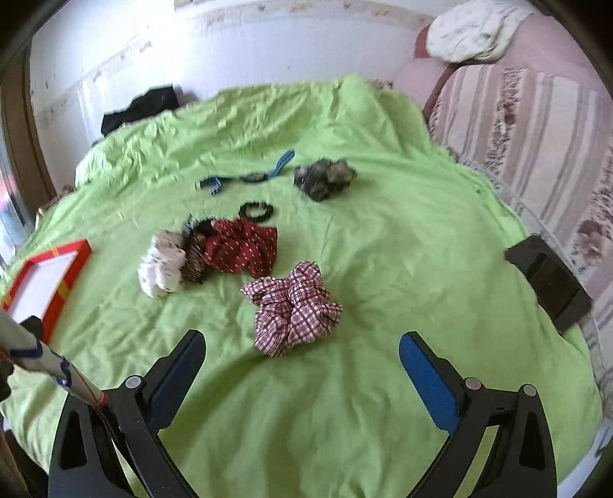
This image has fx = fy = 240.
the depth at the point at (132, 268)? ~26.9 cm
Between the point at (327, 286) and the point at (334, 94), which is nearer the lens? The point at (327, 286)
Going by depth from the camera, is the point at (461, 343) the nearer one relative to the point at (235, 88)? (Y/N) Y
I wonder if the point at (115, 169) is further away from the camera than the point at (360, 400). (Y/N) Y
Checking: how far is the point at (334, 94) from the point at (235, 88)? ~26.1 cm
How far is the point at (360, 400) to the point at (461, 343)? ~10.6 cm
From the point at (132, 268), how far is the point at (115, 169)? ~46.4 cm
